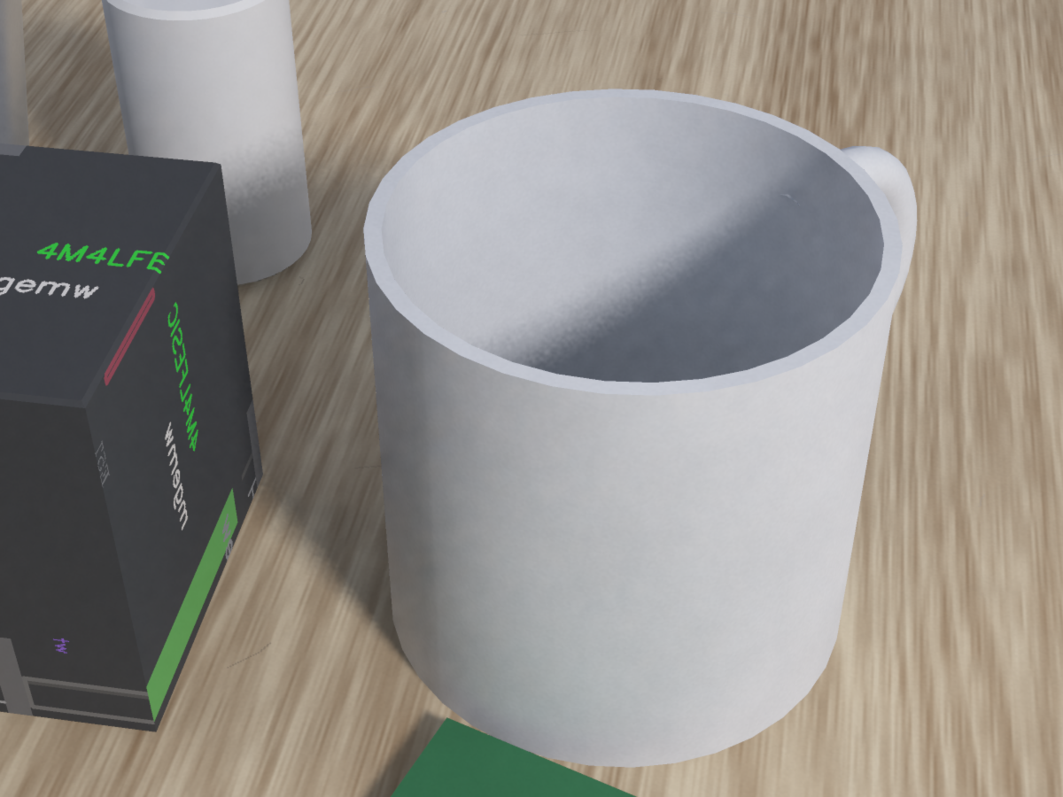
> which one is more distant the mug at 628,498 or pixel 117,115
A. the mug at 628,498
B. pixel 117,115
B. pixel 117,115
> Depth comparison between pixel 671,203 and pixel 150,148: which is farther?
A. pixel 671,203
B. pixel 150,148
B. pixel 150,148
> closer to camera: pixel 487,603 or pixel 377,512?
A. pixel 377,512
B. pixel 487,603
B. pixel 487,603
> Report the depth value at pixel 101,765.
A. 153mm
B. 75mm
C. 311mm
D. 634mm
C. 311mm
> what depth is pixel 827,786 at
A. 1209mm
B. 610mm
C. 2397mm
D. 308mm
D. 308mm
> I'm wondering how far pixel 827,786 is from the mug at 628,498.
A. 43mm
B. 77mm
B. 77mm
